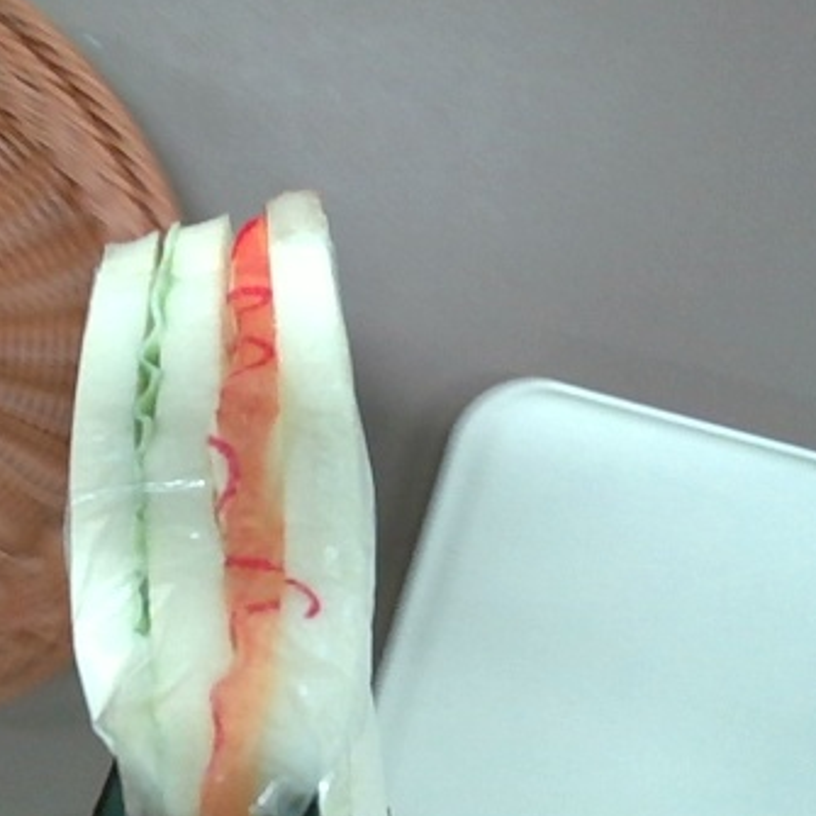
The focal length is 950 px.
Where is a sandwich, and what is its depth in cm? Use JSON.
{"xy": [220, 585], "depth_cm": 13.7}
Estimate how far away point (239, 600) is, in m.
0.136
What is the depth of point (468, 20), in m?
0.352
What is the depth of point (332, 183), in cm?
36.8
